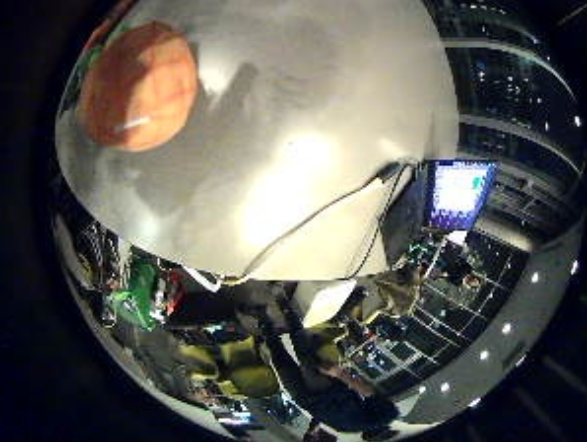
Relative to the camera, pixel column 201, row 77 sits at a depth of 8cm.
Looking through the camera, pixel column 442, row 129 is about 30cm away.
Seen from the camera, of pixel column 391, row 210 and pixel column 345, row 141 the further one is pixel column 391, row 210.
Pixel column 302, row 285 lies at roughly 131cm from the camera.
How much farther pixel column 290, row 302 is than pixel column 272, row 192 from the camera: 123cm.
